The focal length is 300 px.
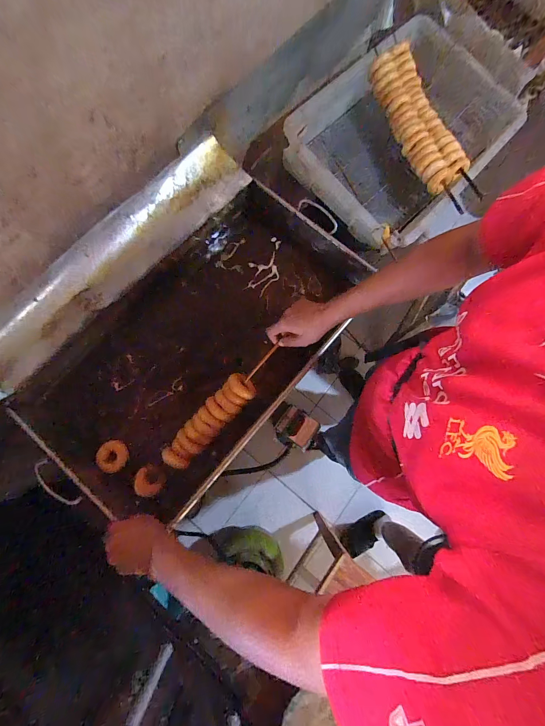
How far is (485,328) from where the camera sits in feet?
1.04

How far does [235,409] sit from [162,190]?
1.873ft

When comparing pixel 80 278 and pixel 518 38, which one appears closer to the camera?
pixel 80 278

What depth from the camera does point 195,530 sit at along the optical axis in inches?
50.27

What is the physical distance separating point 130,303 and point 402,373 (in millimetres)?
674

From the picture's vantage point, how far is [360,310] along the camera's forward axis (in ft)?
1.89

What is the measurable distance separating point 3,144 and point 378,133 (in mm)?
896

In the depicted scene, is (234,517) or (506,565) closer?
(506,565)

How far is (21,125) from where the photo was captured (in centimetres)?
47.8

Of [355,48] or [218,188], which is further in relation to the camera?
[355,48]

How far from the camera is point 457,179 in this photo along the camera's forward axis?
2.818 feet

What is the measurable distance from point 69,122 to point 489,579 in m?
0.81

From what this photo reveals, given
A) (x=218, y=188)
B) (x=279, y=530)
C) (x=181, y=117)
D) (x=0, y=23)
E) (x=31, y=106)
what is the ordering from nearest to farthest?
(x=0, y=23) < (x=31, y=106) < (x=181, y=117) < (x=218, y=188) < (x=279, y=530)

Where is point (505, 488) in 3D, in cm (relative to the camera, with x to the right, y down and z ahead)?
(15.9, 8.6, 20.7)

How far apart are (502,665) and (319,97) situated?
1.12 metres

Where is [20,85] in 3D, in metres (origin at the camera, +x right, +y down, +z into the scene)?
(-0.370, -0.408, 0.447)

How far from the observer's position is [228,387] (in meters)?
0.70

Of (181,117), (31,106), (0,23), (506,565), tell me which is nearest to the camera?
(506,565)

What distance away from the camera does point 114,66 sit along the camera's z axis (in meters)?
0.53

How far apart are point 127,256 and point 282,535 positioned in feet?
4.12

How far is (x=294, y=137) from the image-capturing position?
0.87 metres

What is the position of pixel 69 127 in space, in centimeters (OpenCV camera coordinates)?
(-35.6, -41.4, 53.3)

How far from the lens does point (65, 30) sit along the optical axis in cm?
44.2
